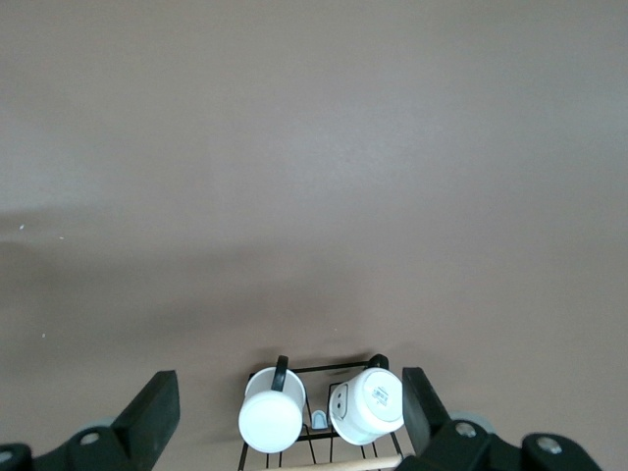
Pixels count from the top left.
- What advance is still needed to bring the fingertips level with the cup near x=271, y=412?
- 336 mm.
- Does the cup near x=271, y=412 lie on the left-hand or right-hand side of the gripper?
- Left.
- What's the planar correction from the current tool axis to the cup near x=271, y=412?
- Left by 49 mm; down by 223 mm.
